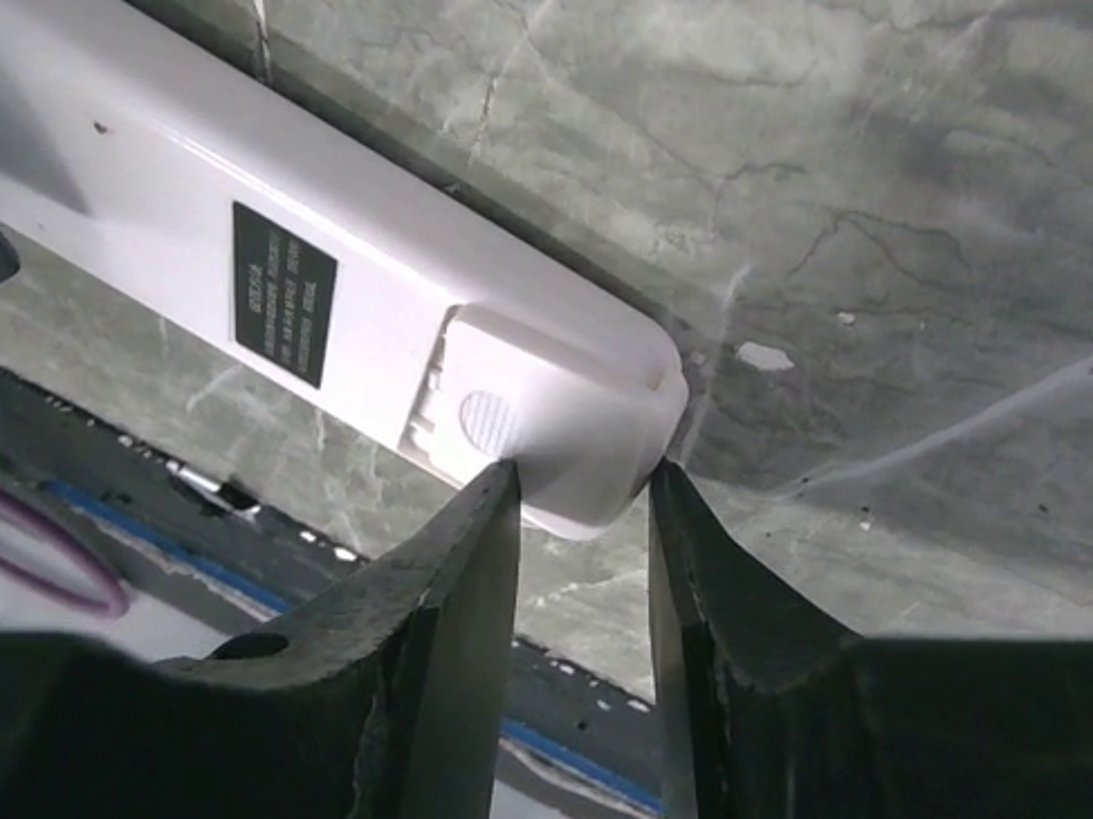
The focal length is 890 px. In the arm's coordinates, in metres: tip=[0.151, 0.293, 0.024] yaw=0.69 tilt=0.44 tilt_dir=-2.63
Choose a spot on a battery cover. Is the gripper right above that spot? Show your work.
Battery cover: pixel (497, 413)
Spot straight below the gripper: (581, 477)
Error right in the image ≈ -0.011 m
Error up in the image ≈ 0.017 m
Image right, in the arm's axes = (cos(yaw), sin(yaw)) = (cos(0.69), sin(0.69)) = (0.771, 0.637)
Image up, in the arm's axes = (-sin(yaw), cos(yaw)) = (-0.637, 0.771)
Move = error right * image right + error up * image up = -0.011 * (0.771, 0.637) + 0.017 * (-0.637, 0.771) = (-0.019, 0.006) m
Goal = tip + move = (0.151, 0.293) + (-0.019, 0.006) = (0.132, 0.299) m
Distance to move = sqrt((-0.019)^2 + 0.006^2) = 0.01992 m
Lined up (within 0.02 m)? 0.01992 < 0.02, so yes
